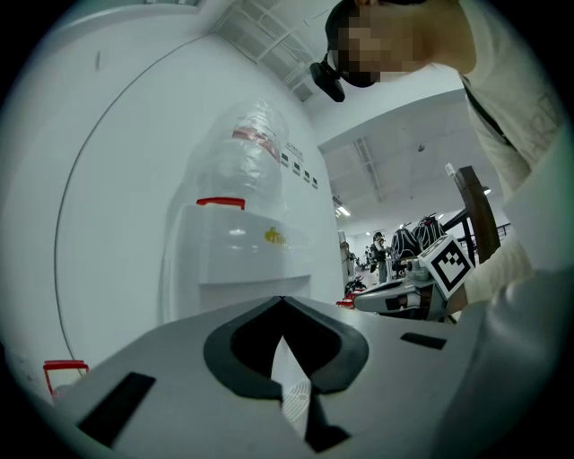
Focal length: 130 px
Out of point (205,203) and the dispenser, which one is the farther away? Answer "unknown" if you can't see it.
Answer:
point (205,203)
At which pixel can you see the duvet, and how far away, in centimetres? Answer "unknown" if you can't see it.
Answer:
unknown
